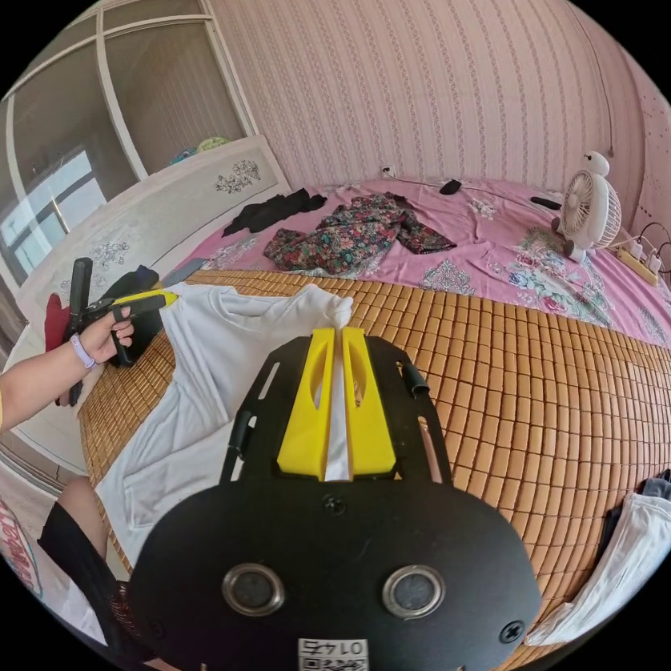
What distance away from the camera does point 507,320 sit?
14.19 inches

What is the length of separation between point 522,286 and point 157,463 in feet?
2.85

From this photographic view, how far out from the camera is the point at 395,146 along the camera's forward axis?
108.9 cm

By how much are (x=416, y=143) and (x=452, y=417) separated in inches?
59.63

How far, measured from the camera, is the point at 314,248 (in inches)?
24.16

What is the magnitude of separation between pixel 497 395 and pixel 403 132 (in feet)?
4.98

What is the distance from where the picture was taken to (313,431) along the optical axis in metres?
0.07

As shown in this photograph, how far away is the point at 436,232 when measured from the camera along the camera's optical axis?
2.014 ft

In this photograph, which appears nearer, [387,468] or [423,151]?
[387,468]

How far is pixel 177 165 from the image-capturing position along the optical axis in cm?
90.7

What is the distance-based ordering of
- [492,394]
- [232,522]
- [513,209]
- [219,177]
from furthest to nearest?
1. [219,177]
2. [513,209]
3. [492,394]
4. [232,522]

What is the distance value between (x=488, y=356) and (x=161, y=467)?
0.63 m

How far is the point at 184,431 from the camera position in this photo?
1.191 ft

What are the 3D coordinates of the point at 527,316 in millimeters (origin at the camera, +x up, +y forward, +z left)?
(35, 353, -383)

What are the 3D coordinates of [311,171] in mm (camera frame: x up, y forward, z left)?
(1245, 1445, 185)

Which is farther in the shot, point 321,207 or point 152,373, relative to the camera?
point 321,207

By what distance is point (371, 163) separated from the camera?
1.24 m

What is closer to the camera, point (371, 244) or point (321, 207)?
point (371, 244)

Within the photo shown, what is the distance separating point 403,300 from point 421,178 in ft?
3.76

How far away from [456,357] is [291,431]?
13.93 inches

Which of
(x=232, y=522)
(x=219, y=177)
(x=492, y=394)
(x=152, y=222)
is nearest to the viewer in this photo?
(x=232, y=522)

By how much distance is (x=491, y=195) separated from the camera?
767 millimetres

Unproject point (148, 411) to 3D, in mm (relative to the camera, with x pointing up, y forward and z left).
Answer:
(-190, 420, 455)
